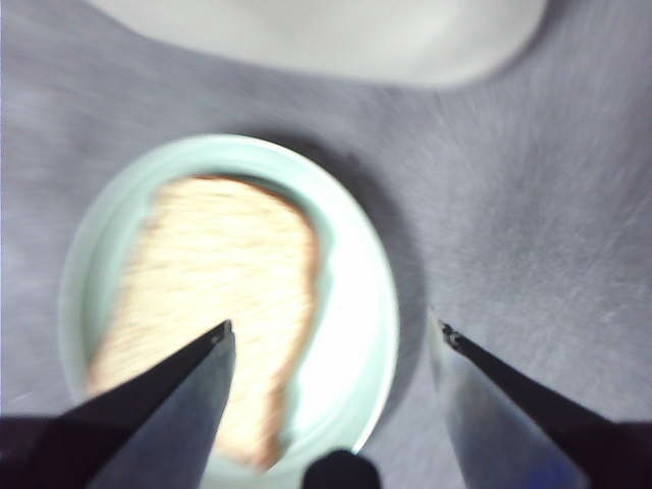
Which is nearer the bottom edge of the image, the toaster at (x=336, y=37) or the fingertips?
The fingertips
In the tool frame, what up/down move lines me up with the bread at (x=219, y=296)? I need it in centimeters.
Down: 4.5 cm
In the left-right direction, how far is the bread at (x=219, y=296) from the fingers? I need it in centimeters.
Left: 6.2 cm
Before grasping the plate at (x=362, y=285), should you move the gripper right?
Yes
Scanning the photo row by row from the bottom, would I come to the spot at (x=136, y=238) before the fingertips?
No
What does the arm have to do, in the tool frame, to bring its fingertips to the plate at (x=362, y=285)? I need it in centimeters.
Right: 1.5 cm; down: 3.6 cm; forward: 10.2 cm
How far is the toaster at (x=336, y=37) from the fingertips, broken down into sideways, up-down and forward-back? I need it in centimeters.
Right: 0.1 cm; up: 8.3 cm; forward: 9.6 cm
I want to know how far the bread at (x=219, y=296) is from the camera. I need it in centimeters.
25.0 cm
